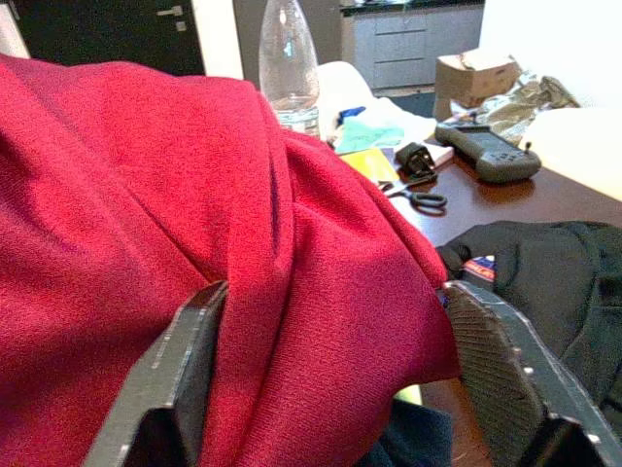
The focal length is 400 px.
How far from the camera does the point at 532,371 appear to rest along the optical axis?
0.07 meters

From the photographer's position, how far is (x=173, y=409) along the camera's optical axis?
65 mm

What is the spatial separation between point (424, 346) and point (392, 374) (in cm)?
1.4

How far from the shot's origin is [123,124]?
121 mm

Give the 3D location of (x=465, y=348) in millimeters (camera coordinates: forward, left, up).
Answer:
(99, -38, -29)

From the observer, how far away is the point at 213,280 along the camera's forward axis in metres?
0.10

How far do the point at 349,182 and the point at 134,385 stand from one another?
8.0cm

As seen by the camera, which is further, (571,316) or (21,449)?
(571,316)

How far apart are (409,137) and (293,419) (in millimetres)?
1258

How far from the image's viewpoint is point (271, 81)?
20.12 inches

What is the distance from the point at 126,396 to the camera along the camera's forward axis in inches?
2.61

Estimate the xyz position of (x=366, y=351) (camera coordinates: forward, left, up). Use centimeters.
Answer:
(9.3, -1.2, -2.8)

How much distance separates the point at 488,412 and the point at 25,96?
137 mm

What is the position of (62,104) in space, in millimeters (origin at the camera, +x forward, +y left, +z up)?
(124, 80, 40)

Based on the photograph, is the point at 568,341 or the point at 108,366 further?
the point at 568,341

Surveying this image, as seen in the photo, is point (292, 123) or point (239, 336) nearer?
point (239, 336)

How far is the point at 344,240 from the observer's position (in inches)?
4.11

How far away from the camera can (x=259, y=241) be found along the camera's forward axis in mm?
92

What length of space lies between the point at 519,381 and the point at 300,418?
0.144 feet

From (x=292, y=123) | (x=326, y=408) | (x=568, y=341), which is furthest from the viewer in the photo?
(x=292, y=123)

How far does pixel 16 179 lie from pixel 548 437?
12.4 cm

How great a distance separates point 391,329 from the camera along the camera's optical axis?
9.9 cm

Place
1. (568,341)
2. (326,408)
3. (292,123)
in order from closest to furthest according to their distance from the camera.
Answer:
(326,408) → (568,341) → (292,123)
